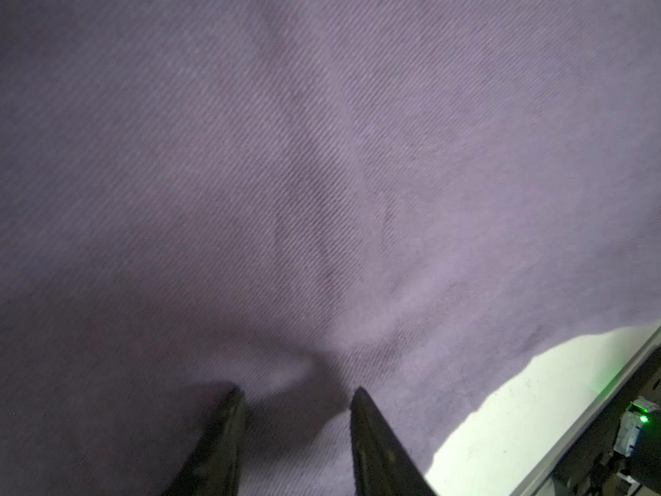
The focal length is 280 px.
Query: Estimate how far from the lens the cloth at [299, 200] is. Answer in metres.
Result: 0.078
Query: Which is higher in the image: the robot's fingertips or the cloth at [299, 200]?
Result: the cloth at [299, 200]
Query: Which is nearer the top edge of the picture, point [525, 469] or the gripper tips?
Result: the gripper tips
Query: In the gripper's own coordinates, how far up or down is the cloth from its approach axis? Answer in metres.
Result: up: 0.063
